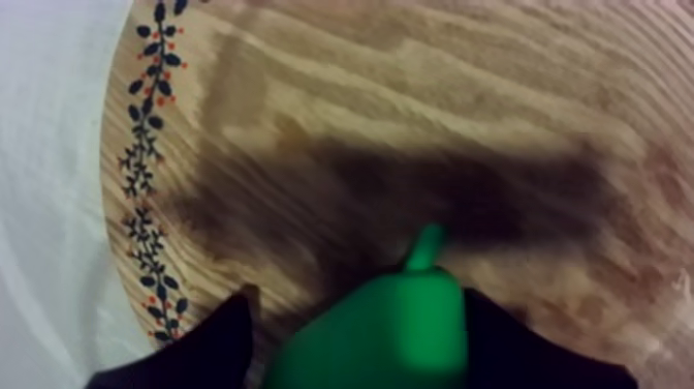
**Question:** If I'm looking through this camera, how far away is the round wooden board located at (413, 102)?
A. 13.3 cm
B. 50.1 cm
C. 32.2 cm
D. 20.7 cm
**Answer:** A

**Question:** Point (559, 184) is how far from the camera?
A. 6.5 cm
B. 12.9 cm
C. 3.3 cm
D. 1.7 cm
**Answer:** B

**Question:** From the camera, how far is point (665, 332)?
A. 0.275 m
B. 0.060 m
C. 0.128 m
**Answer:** C

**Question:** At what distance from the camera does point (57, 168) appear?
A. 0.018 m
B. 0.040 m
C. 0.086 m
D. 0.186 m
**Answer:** D

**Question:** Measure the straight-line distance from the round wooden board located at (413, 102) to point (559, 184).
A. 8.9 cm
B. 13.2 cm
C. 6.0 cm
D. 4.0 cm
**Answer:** C

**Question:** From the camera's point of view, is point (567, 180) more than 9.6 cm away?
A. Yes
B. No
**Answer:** A

